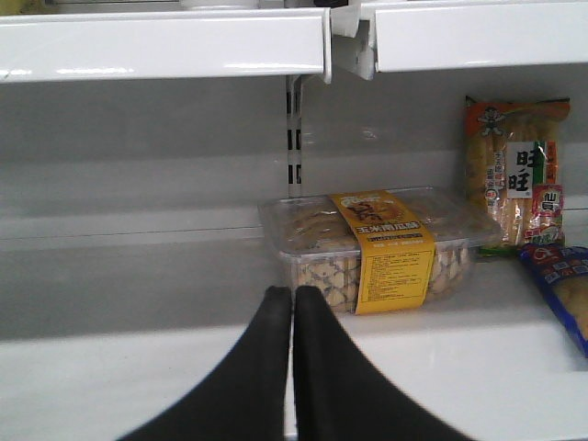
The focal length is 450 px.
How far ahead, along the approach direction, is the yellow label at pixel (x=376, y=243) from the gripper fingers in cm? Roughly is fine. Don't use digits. Thirty centimetres
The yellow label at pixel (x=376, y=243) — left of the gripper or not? No
